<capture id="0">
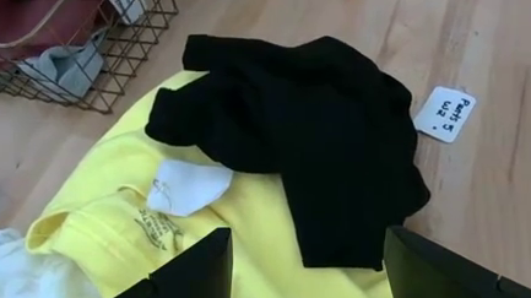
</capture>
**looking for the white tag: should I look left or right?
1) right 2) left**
1

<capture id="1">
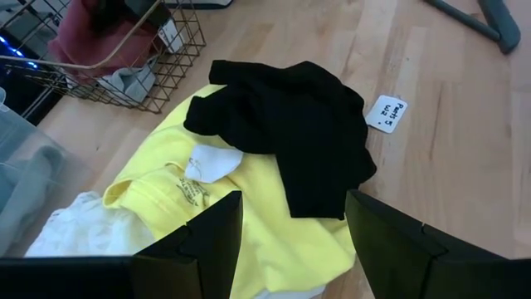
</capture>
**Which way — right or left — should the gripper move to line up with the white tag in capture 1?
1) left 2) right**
2

